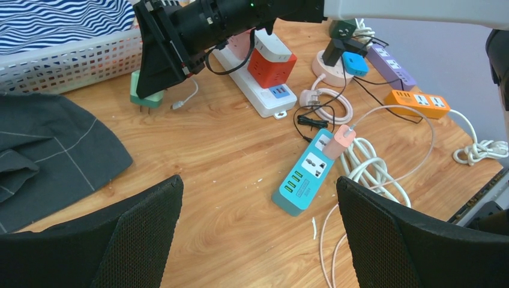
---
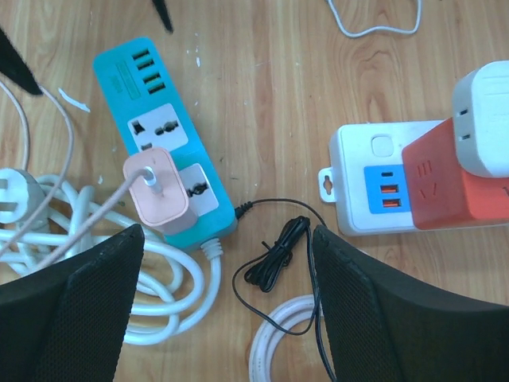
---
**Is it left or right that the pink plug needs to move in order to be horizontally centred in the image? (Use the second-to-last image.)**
Left

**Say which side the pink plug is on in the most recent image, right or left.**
Left

